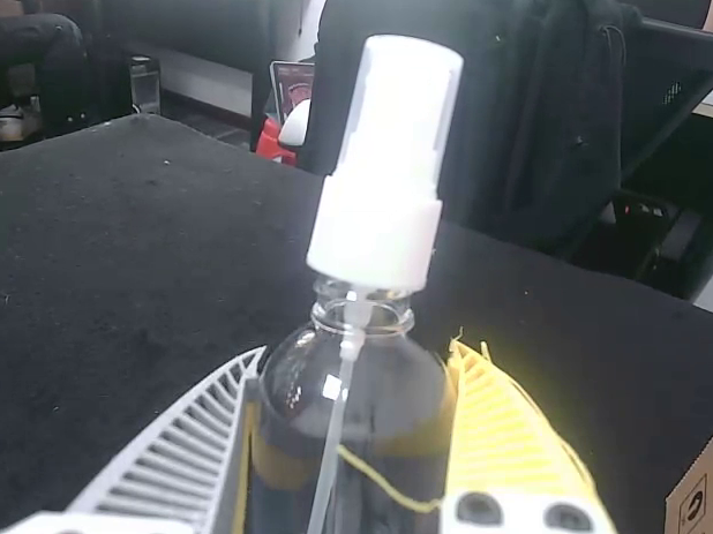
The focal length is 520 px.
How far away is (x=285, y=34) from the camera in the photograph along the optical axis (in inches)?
84.29

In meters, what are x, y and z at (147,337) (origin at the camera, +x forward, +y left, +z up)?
(0.326, 0.131, -0.044)

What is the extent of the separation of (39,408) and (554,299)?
1.210ft

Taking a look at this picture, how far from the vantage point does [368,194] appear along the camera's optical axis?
10.0 cm

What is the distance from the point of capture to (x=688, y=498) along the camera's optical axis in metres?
0.243

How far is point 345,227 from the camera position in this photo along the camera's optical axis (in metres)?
0.102

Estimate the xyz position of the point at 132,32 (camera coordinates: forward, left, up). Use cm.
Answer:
(212.7, 91.8, 95.8)

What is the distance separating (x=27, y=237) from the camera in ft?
1.268

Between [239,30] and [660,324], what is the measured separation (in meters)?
2.112

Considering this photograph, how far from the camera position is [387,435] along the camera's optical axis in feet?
0.328

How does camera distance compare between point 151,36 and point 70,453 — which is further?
point 151,36

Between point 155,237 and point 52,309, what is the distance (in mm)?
102

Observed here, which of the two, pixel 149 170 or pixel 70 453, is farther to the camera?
pixel 149 170

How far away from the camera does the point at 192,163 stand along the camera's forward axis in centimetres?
53.1

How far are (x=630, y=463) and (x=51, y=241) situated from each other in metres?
0.415

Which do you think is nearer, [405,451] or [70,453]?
[405,451]

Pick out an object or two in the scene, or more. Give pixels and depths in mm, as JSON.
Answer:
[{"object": "box", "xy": [703, 501], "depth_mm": 225}]

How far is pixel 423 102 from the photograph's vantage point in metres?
0.098
